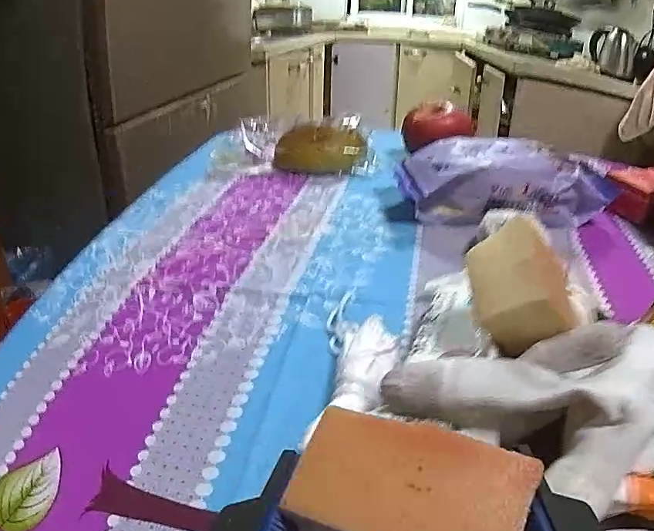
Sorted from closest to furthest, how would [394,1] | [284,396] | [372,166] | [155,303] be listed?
[284,396] → [155,303] → [372,166] → [394,1]

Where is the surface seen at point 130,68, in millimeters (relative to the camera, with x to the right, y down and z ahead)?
(-317, -319, 662)

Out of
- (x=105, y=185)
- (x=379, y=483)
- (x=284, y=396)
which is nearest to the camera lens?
(x=379, y=483)

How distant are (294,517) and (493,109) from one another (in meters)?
1.70

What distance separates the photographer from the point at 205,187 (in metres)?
0.47

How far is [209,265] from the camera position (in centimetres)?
33.6

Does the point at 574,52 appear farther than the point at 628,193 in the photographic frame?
Yes

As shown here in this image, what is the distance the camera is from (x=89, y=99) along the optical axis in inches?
25.28

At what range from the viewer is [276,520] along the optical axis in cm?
8.6

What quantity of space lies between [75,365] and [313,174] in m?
0.31

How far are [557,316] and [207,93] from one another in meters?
0.89

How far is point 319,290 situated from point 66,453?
17.9 cm

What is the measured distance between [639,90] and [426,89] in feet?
5.51

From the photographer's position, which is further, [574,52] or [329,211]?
[574,52]

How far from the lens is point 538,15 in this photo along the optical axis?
1.80 meters

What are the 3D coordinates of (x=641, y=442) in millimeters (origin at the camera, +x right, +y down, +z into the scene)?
(97, 53, 116)

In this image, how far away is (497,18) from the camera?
101.83 inches

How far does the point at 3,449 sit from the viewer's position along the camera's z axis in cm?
19.5

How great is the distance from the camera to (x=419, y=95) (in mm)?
2780

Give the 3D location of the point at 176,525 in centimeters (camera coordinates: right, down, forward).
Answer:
(-6.5, 10.0, 16.4)

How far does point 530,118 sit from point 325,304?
4.661ft

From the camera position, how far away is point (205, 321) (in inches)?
10.96

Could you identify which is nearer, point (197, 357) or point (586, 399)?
point (586, 399)
